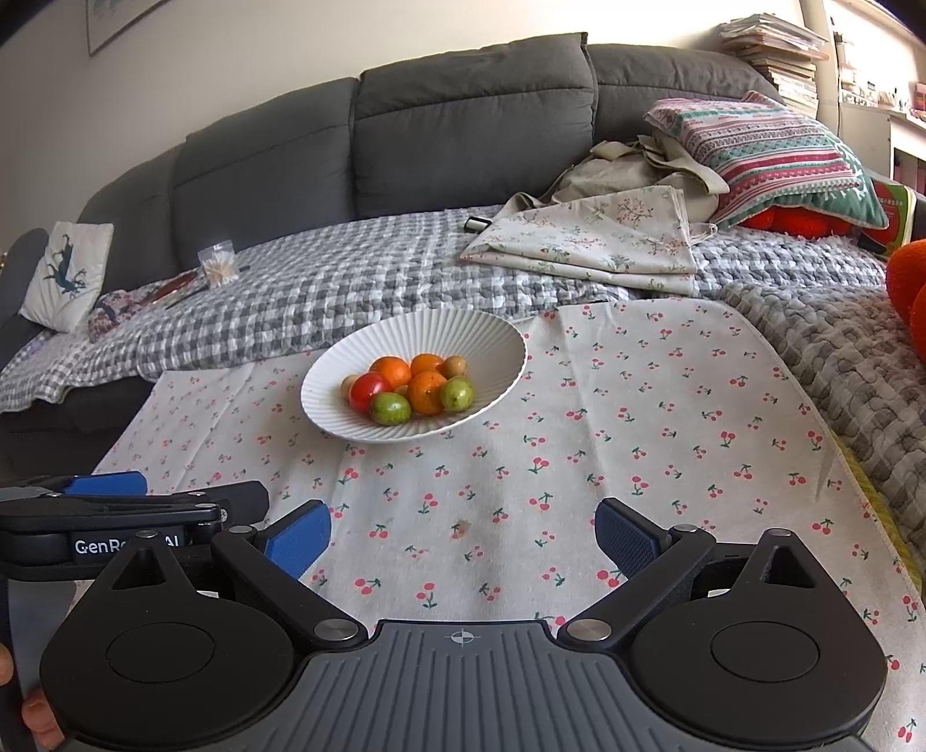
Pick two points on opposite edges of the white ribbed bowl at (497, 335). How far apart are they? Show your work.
Actual size ≈ 21.1 cm
Edge pixels: (303, 410), (524, 341)
Apparent size = √((524 - 303)² + (410 - 341)²) = 232 px
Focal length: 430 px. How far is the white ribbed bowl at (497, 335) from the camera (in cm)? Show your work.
Distance = focal length × actual size / apparent size = 430 × 21.1 / 232 = 39.1 cm
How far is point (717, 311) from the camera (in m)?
0.41
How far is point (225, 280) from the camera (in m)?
0.70
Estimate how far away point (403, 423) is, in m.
0.36
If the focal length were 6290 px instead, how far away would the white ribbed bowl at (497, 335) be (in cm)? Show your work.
Distance = focal length × actual size / apparent size = 6290 × 21.1 / 232 = 572.1 cm
